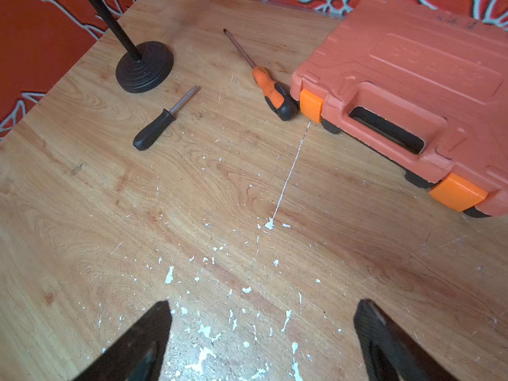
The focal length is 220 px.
Is the black-handled driver at (153, 129) leftward or rightward of the gripper? Answer: Left.
In the wrist camera image, what side-to-side and up-down translation aligns the tool tip with the orange-handled screwdriver at (274, 94)? No need to be exact. Answer: Right by 1 cm, up by 6 cm.
How far forward, along the gripper's axis, is the orange-handled screwdriver at (274, 94) from the tips of the jaws? No need to be exact. Answer: Approximately 27 cm.
